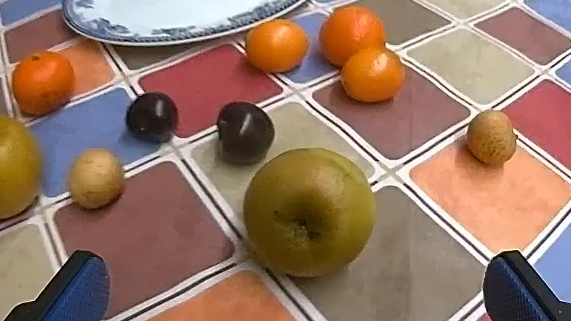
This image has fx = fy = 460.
Input: From the camera's view, which of right or left makes the statement 'the yellow-green round fruit at x=309, y=211 lies to the ___ of the small tan fruit at x=489, y=134' true? Answer in JSON.
Output: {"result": "left"}
Input: Which edge should a side-to-side scan start from, left or right, if the small tan fruit at x=489, y=134 is meant to come ahead of the yellow-green round fruit at x=309, y=211? Answer in JSON.
Output: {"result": "right"}
